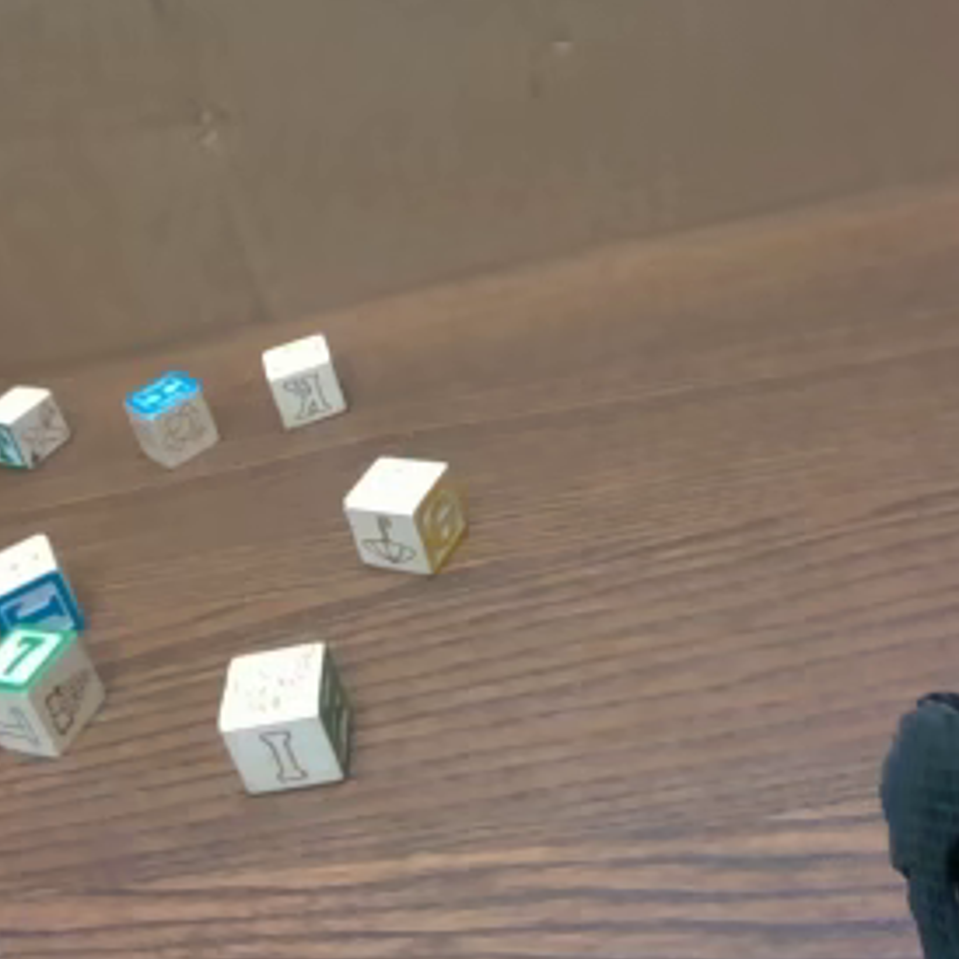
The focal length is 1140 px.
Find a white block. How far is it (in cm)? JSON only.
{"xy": [281, 715], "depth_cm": 32.6}
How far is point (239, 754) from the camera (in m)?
0.333
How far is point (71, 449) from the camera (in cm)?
58.6
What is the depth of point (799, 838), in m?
0.279
